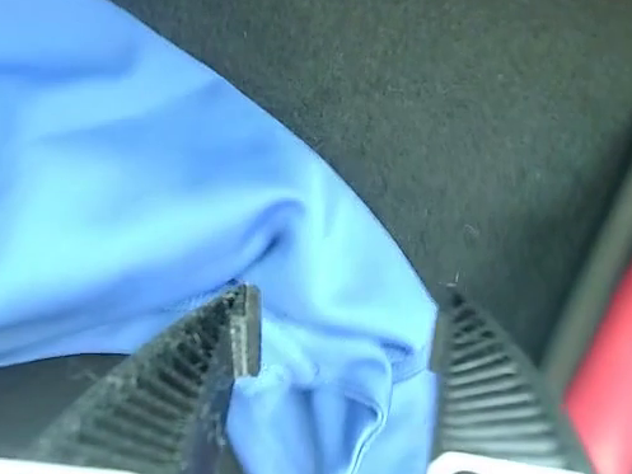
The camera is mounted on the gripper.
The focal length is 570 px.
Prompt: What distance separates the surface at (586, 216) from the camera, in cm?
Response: 21.5

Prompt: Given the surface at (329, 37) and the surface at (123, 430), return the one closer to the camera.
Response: surface at (123, 430)

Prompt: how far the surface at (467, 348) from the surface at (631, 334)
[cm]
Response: 9.3

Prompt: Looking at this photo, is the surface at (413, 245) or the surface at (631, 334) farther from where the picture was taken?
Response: surface at (413, 245)

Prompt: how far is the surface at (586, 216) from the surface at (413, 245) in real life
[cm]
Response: 6.4

